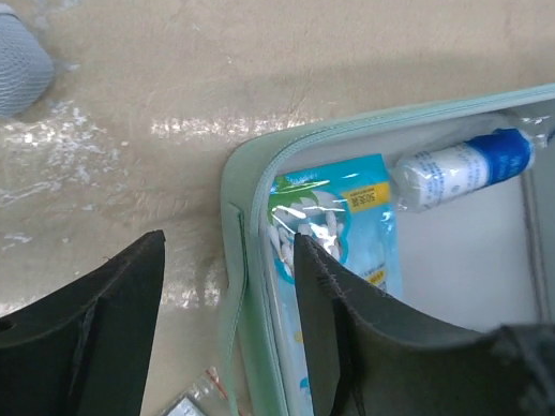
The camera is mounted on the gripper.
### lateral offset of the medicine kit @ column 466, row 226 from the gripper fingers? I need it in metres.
0.155 m right

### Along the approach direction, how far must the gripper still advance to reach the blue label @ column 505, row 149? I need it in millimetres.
~94 mm

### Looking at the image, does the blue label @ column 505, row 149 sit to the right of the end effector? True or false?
True

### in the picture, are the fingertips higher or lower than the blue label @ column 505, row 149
Lower

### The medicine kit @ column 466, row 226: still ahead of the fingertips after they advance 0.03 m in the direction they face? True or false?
True

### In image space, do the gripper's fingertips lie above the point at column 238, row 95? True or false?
False

